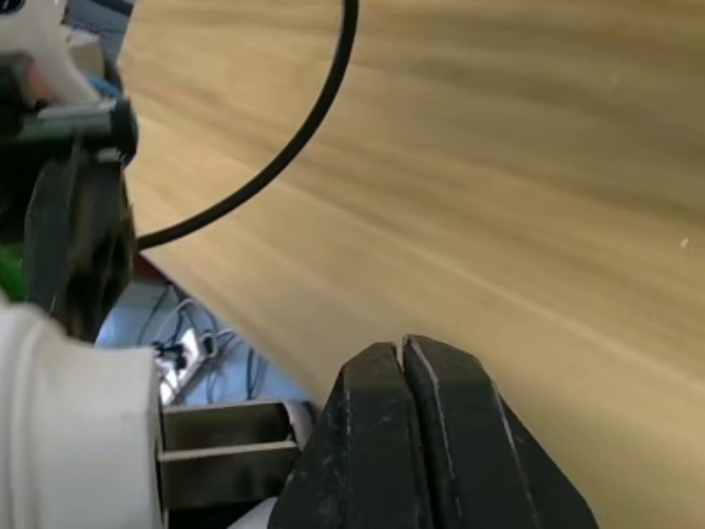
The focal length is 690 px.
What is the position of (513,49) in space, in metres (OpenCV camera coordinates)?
(0.074, -0.098, 0.317)

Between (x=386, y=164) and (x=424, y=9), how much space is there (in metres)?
0.085

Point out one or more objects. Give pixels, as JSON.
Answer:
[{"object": "prongs", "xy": [229, 454]}]

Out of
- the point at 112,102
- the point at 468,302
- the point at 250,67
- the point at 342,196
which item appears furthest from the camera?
the point at 250,67

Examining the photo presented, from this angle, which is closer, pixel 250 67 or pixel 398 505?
pixel 398 505

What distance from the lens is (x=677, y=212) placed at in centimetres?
24.7

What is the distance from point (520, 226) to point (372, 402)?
0.766 feet

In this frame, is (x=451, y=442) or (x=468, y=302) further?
(x=468, y=302)

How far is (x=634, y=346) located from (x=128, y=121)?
18.9 cm

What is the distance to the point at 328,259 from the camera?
1.225 feet

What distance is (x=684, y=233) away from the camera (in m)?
0.244

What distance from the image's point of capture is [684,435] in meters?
0.229

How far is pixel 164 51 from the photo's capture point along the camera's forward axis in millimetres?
574

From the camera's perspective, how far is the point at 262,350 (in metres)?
0.395

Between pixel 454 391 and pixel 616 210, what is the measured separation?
8.39 inches

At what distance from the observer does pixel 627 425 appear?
243 mm

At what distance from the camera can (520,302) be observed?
0.285m

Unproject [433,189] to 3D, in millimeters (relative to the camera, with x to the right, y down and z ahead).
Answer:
(39, -35, 332)
